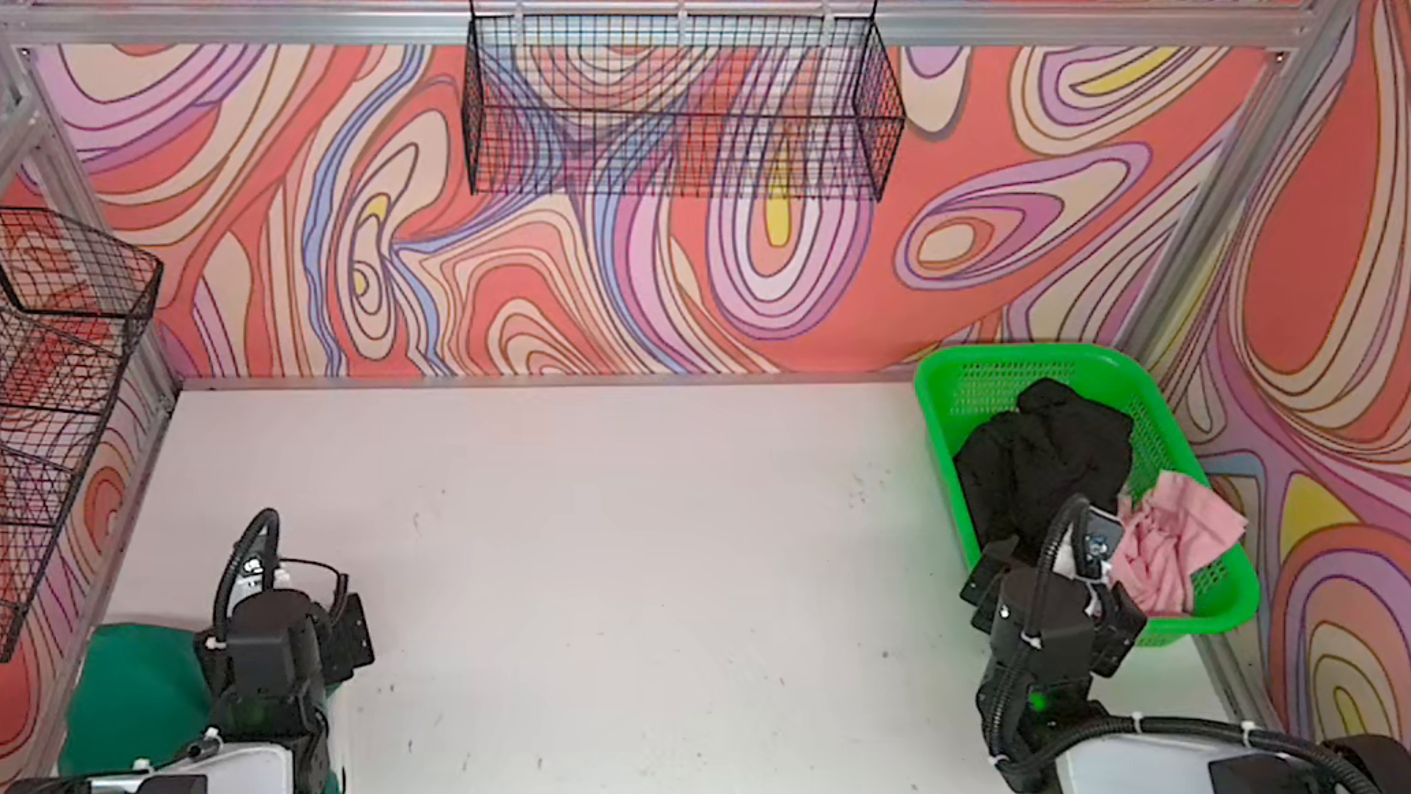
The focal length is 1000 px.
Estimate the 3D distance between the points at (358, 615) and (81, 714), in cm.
24.2
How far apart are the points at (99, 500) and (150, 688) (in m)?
0.354
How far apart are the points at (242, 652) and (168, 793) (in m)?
0.249
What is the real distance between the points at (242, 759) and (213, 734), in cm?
2.4
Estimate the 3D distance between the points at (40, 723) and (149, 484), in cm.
28.8
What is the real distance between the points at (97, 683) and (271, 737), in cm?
23.9
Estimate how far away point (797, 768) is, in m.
0.918
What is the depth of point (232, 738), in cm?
70.6
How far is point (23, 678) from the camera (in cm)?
97.9
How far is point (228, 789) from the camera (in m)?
0.578
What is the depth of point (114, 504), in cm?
116.7
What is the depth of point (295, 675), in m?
0.741
